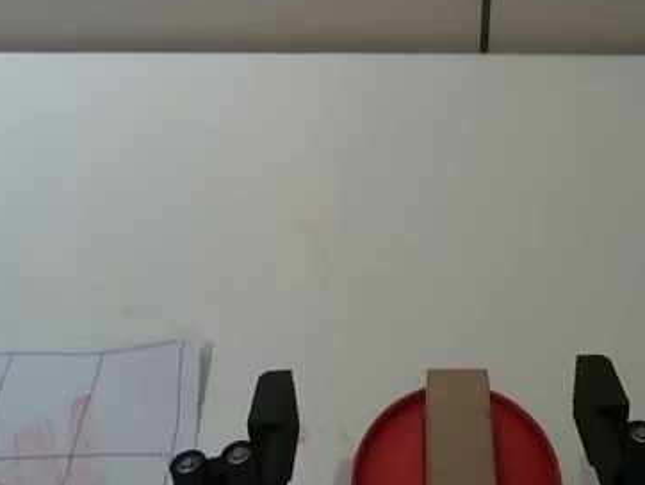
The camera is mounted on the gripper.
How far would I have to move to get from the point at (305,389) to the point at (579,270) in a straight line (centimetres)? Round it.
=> 12 cm.
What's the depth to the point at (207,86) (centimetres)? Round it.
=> 37 cm.
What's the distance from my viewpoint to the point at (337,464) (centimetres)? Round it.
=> 25 cm.
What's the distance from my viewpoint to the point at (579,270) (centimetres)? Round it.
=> 28 cm.
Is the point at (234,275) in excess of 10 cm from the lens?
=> Yes.
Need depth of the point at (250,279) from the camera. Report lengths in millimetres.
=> 292 mm.
